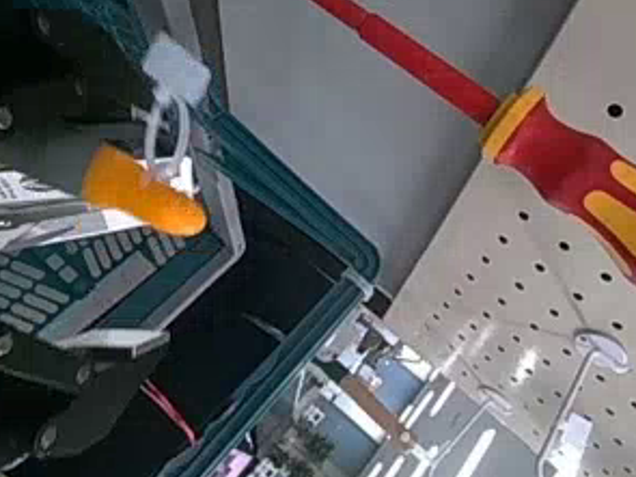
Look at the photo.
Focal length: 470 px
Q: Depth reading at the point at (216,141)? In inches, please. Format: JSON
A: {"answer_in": 8.9}
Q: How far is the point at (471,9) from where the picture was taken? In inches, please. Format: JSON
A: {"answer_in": 9.5}
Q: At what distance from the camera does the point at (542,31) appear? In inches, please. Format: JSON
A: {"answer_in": 8.7}
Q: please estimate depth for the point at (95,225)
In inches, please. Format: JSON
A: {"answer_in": 12.0}
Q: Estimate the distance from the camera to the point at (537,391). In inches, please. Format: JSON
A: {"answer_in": 15.0}
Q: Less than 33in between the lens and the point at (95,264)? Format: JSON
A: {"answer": true}
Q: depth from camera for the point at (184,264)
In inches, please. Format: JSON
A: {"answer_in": 14.2}
